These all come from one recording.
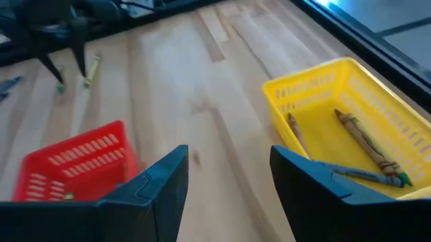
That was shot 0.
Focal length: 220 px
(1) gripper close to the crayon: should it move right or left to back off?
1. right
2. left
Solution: 2
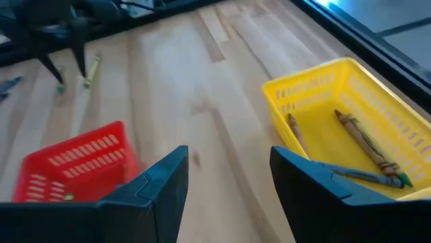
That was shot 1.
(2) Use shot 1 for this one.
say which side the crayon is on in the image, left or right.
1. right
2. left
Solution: 1
